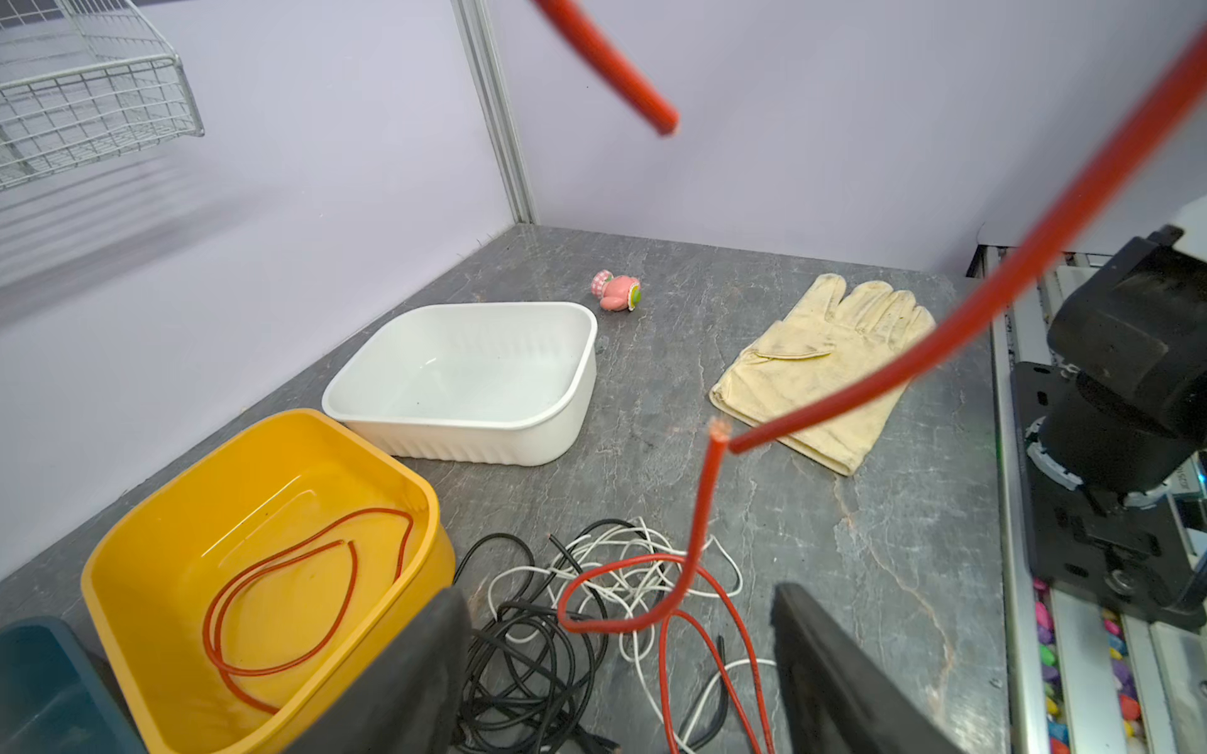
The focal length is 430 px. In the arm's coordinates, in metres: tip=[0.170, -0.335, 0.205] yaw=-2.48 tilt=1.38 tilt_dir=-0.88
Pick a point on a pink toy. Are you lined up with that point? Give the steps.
Pink toy: at (616, 291)
Spot straight below the gripper: below the image
Offset right in the image: about -0.011 m
Offset up in the image: about 0.414 m
Image right, in the arm's axes = (cos(yaw), sin(yaw)) = (cos(-2.48), sin(-2.48)) = (-0.789, -0.614)
Image up, in the arm's axes = (-sin(yaw), cos(yaw)) = (0.614, -0.789)
Move = offset right * image right + offset up * image up = -0.011 * (-0.789, -0.614) + 0.414 * (0.614, -0.789) = (0.263, -0.320) m
Goal = tip + move = (0.170, -0.335) + (0.263, -0.320) = (0.433, -0.655) m
Distance to move = sqrt(0.263^2 + (-0.320)^2) = 0.414 m
Lined up (within 0.02 m)? 0.414 >= 0.02, so no
